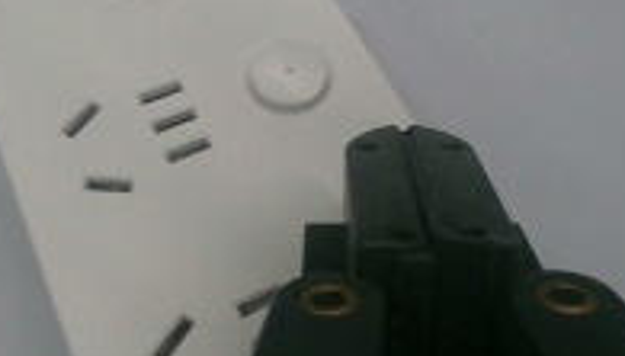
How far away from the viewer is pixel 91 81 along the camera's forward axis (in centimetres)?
11.9

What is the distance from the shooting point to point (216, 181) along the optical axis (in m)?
0.113

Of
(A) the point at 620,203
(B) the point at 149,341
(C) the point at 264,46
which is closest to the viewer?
(B) the point at 149,341

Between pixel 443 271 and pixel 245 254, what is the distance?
43mm

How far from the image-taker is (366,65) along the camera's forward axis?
0.124 m

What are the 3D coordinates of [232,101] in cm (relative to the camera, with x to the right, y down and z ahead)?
(-1.4, -1.3, 11.9)

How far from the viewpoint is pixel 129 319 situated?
103 millimetres

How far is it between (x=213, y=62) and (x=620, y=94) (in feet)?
0.327

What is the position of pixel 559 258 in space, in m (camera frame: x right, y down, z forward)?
(0.052, 0.017, 0.145)

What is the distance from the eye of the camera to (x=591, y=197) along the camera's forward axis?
0.497ft

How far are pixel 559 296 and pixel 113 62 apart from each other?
0.278 feet

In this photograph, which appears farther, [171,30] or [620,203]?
[620,203]

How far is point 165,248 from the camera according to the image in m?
0.107

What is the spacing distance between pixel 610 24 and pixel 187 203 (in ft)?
0.397

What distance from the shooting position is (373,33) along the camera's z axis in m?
0.166

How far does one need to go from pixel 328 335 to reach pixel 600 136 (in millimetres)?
116

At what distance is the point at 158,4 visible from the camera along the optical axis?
12.7cm

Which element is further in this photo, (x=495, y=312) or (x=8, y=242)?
(x=8, y=242)

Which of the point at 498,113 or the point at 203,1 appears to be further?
the point at 498,113

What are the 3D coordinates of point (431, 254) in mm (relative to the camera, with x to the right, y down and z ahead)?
(12, 8, 72)

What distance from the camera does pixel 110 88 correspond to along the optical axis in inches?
4.68

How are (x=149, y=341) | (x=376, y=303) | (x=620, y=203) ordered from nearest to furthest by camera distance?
(x=376, y=303) → (x=149, y=341) → (x=620, y=203)

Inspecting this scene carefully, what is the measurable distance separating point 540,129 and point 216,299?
0.090 metres
